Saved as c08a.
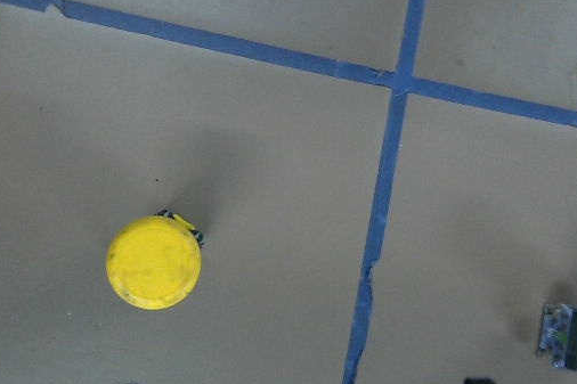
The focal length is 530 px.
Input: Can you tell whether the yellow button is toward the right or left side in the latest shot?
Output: left
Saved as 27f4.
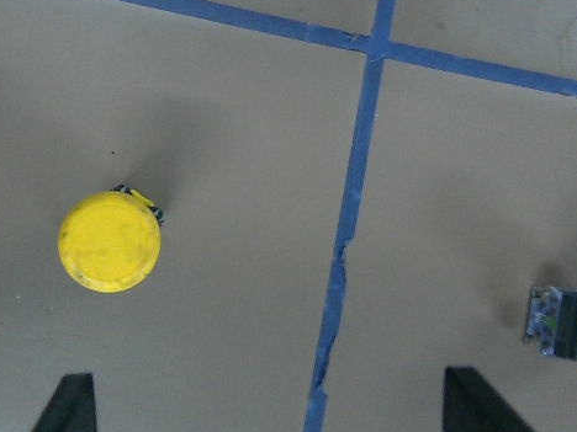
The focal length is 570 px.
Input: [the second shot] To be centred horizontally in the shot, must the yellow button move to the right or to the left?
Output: right
